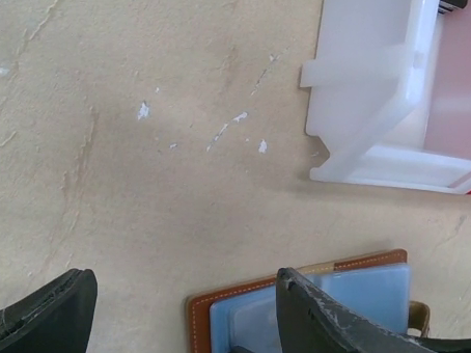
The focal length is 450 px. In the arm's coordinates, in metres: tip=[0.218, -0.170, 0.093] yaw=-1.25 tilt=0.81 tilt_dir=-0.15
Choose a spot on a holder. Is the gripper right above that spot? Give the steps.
Holder: at (372, 287)
Going straight down, the gripper lands at: (117, 234)
Error right in the image ≈ 0.167 m
Error up in the image ≈ -0.047 m
Image right, in the arm's axes = (cos(yaw), sin(yaw)) = (cos(-1.25), sin(-1.25)) = (0.315, -0.949)
Image up, in the arm's axes = (-sin(yaw), cos(yaw)) = (0.949, 0.315)
Move = error right × image right + error up × image up = 0.167 × (0.315, -0.949) + (-0.047) × (0.949, 0.315) = (0.008, -0.173) m
Target = tip + move = (0.218, -0.170) + (0.008, -0.173) = (0.226, -0.343) m
Distance to move = √(0.008² + (-0.173)²) = 0.173 m
Lined up (within 0.02 m)? 0.173 ≥ 0.02, so no
